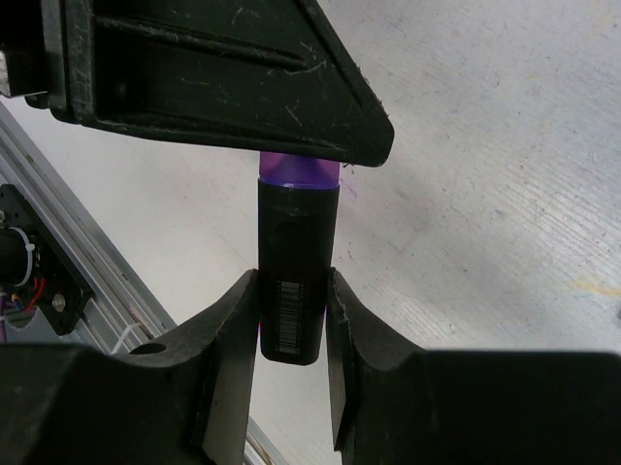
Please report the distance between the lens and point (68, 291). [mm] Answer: Depth: 399 mm.
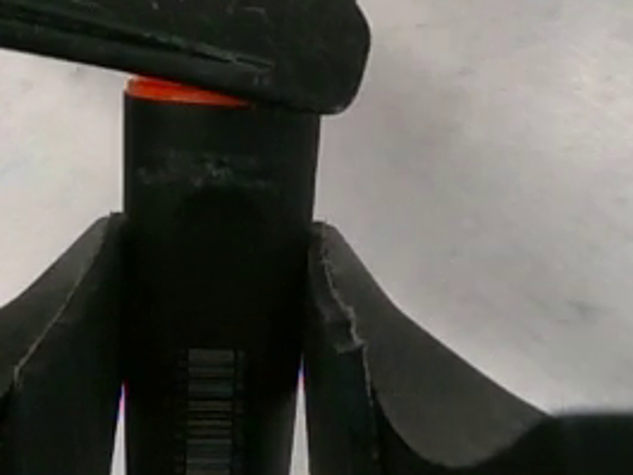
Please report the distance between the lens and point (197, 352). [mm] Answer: Depth: 133 mm.
